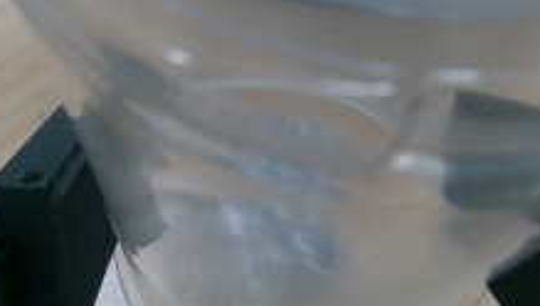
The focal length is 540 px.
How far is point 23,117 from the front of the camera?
26.0cm

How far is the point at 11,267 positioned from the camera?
0.073m

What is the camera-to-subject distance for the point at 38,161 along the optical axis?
0.252 feet

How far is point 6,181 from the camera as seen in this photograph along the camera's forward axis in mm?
72

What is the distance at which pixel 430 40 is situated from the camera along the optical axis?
0.249m
